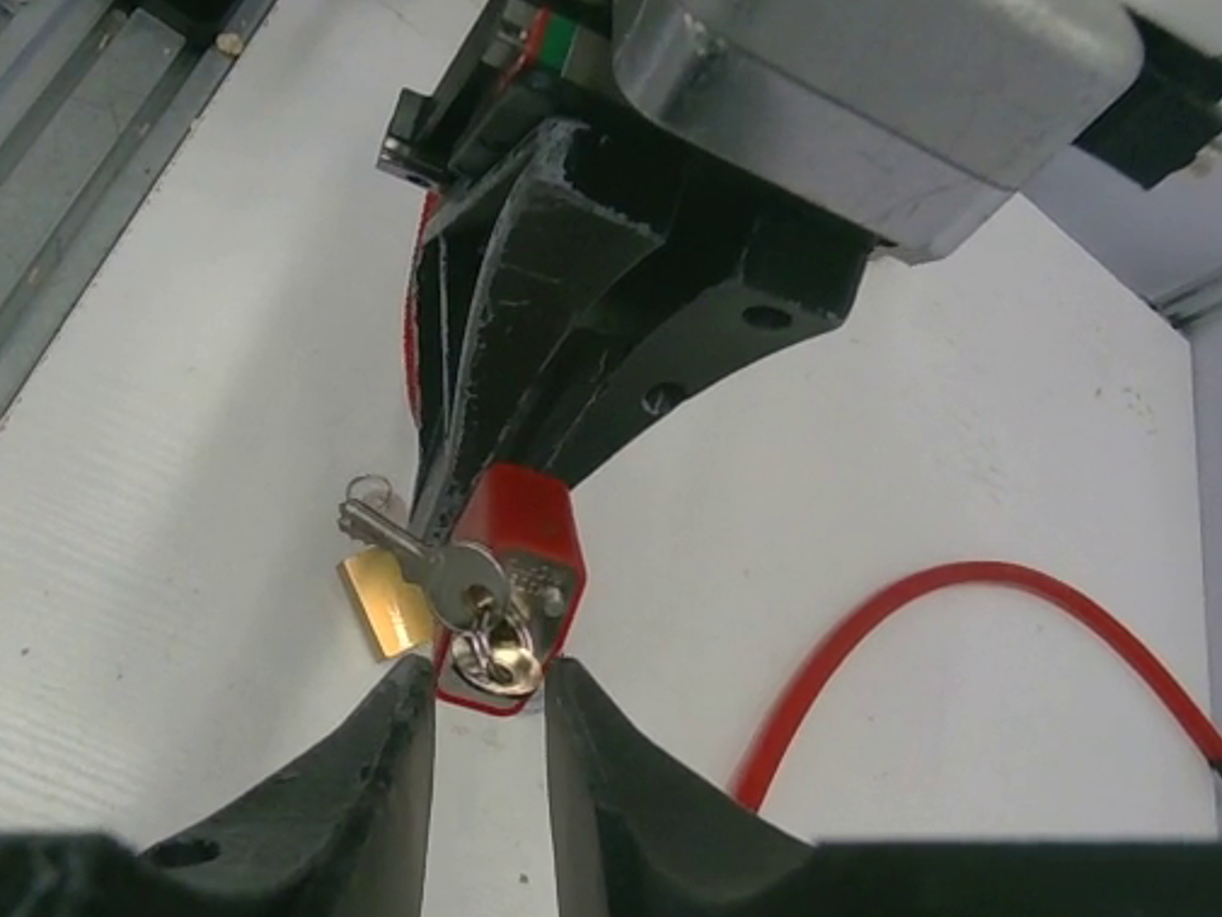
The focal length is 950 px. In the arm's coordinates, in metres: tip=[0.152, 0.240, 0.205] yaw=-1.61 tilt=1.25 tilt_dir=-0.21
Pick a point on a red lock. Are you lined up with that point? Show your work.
Red lock: at (521, 518)
Where the gripper would land if lowered straight down: (490, 679)
Gap right in the image: about 0.003 m
Gap up in the image: about 0.026 m
Image right, in the arm's axes = (cos(yaw), sin(yaw)) = (cos(-1.61), sin(-1.61)) = (-0.039, -0.999)
Image up, in the arm's axes = (-sin(yaw), cos(yaw)) = (0.999, -0.039)
Move = gap right * image right + gap up * image up = 0.003 * (-0.039, -0.999) + 0.026 * (0.999, -0.039) = (0.026, -0.004) m
Target = tip + move = (0.152, 0.240) + (0.026, -0.004) = (0.178, 0.236) m
Distance to move = sqrt(0.026^2 + (-0.004)^2) = 0.026 m
Lined up (within 0.02 m)? 0.026 >= 0.02, so no
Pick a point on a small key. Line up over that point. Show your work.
Small key: at (460, 579)
Where the gripper would land if lowered straight down: (490, 679)
Gap right in the image: about -0.007 m
Gap up in the image: about 0.015 m
Image right, in the arm's axes = (cos(yaw), sin(yaw)) = (cos(-1.61), sin(-1.61)) = (-0.039, -0.999)
Image up, in the arm's axes = (-sin(yaw), cos(yaw)) = (0.999, -0.039)
Move = gap right * image right + gap up * image up = -0.007 * (-0.039, -0.999) + 0.015 * (0.999, -0.039) = (0.015, 0.006) m
Target = tip + move = (0.152, 0.240) + (0.015, 0.006) = (0.167, 0.246) m
Distance to move = sqrt(0.015^2 + 0.006^2) = 0.016 m
Lined up before moving (within 0.02 m)? 0.016 < 0.02, so yes
